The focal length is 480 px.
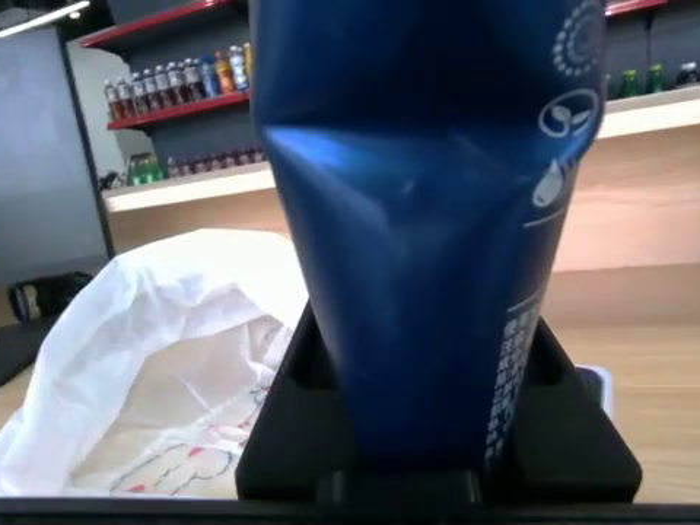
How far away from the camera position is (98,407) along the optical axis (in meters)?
0.40

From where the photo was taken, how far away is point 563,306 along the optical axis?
1.557 feet

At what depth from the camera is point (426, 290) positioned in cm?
5.1

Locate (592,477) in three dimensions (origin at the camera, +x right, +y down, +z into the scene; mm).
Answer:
(33, 29, 63)

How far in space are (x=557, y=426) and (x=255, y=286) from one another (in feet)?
1.32

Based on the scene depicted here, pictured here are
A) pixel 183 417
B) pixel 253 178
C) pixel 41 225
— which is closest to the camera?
pixel 183 417

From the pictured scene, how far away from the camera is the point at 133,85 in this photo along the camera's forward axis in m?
2.21

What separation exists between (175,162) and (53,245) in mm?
1861

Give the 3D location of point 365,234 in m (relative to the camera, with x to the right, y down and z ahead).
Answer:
(0.002, -0.003, 0.049)

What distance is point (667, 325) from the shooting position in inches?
15.82

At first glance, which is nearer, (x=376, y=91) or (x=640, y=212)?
(x=376, y=91)

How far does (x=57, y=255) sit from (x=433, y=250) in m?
0.67

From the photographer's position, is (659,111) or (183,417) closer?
(659,111)

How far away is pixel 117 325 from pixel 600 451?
1.472ft

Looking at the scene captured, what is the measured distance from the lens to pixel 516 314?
0.05 meters

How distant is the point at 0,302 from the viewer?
75.7 centimetres

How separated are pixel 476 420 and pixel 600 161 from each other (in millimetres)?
499

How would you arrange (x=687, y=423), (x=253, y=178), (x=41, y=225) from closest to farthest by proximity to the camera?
(x=687, y=423) < (x=253, y=178) < (x=41, y=225)

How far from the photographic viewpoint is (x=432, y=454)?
0.07 meters

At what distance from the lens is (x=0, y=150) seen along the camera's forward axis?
588mm

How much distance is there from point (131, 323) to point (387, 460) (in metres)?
0.44

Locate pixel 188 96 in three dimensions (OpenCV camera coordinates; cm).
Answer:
(-72.0, -74.7, 221.1)

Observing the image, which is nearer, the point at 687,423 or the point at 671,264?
the point at 687,423
